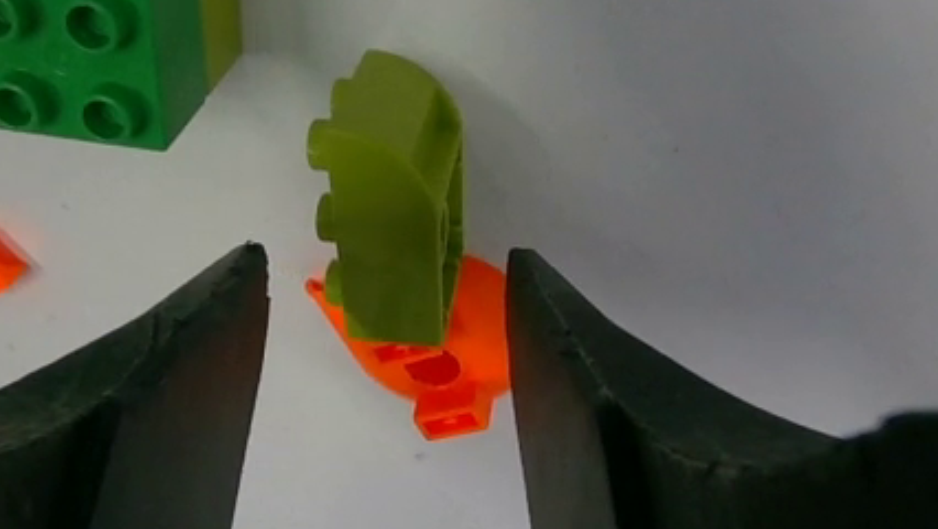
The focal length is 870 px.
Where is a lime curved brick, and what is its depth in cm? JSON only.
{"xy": [388, 148], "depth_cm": 14.3}
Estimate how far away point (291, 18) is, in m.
0.167
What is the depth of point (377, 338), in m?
0.164
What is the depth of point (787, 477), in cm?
4.2
